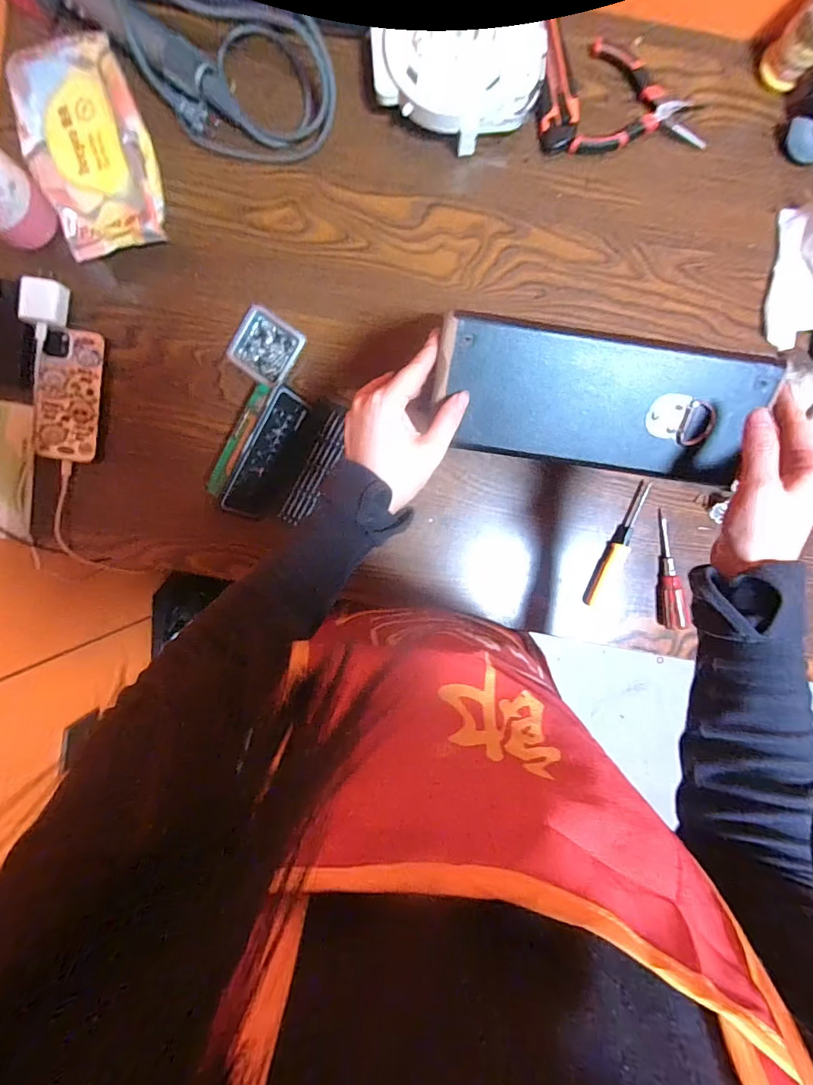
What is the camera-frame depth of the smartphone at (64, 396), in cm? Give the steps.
Edge pixels: (72, 329), (63, 462)
True size across the line of sight ≈ 14.7 cm
Size in pixels = sqrt((72 - 63)^2 + (462 - 329)^2) = 133 px
Focal length ≈ 450 px
Distance = focal length * true size / size in pixels = 450 * 14.7 / 133 = 49.7 cm
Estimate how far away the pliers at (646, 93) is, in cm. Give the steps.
Edge pixels: (570, 146), (706, 145)
True size across the line of sight ≈ 14.5 cm
Size in pixels = sqrt((706 - 570)^2 + (146 - 145)^2) = 136 px
Distance = focal length * true size / size in pixels = 450 * 14.5 / 136 = 48.0 cm
